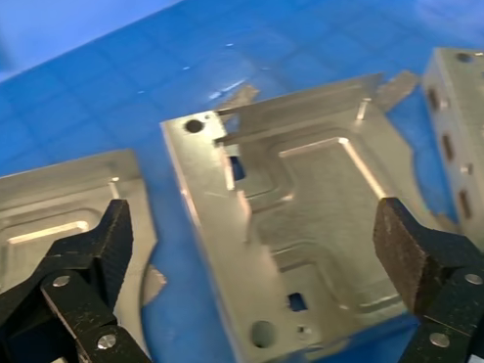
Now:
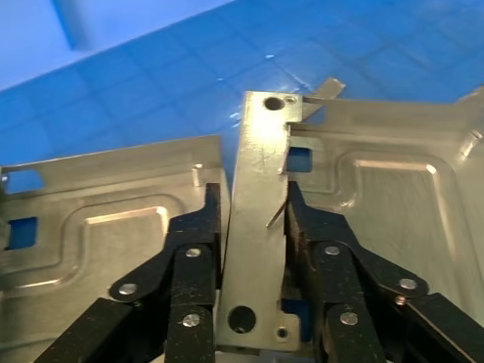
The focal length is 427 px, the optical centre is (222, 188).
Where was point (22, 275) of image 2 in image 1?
out of view
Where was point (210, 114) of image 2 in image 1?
[132, 127]
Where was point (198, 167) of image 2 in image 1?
[115, 181]
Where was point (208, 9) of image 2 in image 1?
[132, 22]
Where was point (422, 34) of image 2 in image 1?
[334, 37]
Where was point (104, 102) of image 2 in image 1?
[28, 121]
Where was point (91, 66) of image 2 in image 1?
[16, 85]
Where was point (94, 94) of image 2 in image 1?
[19, 114]
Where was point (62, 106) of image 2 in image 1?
out of view
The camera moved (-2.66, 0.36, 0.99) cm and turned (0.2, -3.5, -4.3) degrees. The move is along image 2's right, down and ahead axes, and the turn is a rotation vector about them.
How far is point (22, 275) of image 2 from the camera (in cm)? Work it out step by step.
In image 1: out of view, so can't triangulate
Depth by eye ≈ 17.7 cm
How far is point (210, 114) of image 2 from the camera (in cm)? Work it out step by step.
In image 1: (132, 127)
Lens distortion: small
With the camera's turn undone = (132, 127) rotated by (-0.2, 3.5, 4.3) degrees = (164, 124)
Disparity in x = 164 - 210 = -46 px
Pixels from centre = 164 - 222 = -58 px
Depth = (focal length * move right - pixels from centre * move ahead) / disparity = (427 * (-2.66) - (-58) * 0.99) / (-46) = (-1135.82 - (-57.42)) / (-46) = -1078.4 / (-46) = 23.4 cm
